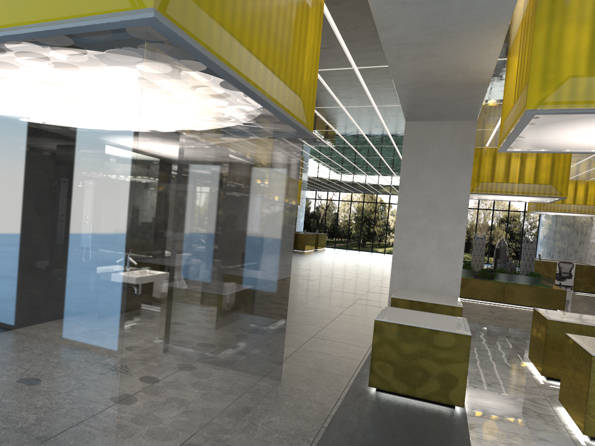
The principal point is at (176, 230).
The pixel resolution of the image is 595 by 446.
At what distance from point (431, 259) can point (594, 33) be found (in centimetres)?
754

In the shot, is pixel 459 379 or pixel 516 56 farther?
pixel 516 56

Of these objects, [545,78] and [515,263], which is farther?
[515,263]

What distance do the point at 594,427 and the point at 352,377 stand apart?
3105mm

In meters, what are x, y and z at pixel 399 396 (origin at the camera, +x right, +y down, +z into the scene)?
(3.37, 2.53, 7.53)

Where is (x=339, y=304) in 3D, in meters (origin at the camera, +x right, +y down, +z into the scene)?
(5.17, 2.36, 15.80)

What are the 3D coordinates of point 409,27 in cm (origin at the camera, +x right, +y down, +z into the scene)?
(324, -283, 688)

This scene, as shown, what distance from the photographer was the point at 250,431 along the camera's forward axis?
5.92 m

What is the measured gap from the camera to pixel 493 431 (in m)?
6.53

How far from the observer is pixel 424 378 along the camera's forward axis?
286 inches

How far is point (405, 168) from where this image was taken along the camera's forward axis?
12897 millimetres

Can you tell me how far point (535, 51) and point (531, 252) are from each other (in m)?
17.8

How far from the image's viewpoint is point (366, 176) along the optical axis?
1317 inches

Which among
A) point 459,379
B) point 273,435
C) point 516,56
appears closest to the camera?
point 273,435

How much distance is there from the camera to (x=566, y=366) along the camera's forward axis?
7495 millimetres

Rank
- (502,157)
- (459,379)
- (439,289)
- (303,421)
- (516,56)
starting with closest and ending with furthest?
(303,421) → (459,379) → (516,56) → (439,289) → (502,157)

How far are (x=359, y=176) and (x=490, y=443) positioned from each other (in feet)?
97.4

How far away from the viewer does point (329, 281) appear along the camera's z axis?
21.7 m

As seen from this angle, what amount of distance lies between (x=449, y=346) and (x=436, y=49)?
4489mm

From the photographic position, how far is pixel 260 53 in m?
5.37

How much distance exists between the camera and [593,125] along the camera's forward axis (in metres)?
6.62

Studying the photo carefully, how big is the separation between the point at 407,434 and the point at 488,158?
16.2 m
